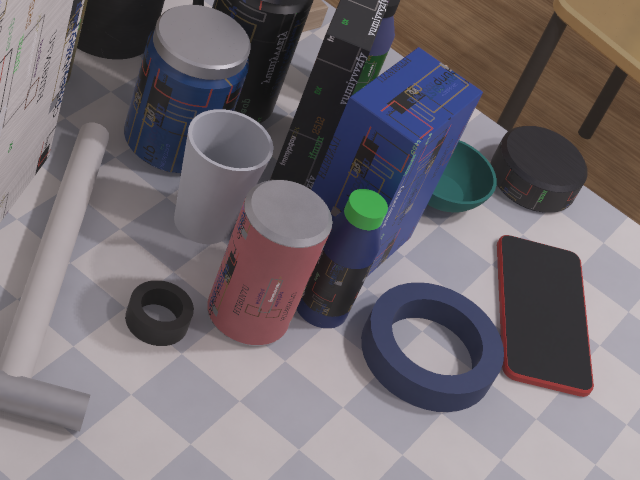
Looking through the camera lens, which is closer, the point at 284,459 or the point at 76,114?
the point at 284,459

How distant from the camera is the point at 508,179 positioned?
4.263 ft

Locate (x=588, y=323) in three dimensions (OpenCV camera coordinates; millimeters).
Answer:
(229, 71, 1231)

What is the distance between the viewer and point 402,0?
2.914m

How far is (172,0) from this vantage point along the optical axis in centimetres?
136.4

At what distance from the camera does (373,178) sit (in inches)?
43.00

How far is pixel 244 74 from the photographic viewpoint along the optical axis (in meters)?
1.159

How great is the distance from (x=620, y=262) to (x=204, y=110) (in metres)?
0.410

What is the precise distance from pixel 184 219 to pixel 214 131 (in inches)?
2.91

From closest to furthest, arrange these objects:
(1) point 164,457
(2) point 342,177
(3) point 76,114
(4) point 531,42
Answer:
(1) point 164,457
(2) point 342,177
(3) point 76,114
(4) point 531,42

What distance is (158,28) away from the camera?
1.137 metres

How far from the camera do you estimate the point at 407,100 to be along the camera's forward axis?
1084 mm

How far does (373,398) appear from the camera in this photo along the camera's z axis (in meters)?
1.104

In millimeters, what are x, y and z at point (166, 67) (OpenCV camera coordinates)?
(-121, -135, 1133)

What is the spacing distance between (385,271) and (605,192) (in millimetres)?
1563

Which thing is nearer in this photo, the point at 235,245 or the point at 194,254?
the point at 235,245

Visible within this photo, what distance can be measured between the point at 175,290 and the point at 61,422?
15.2 cm
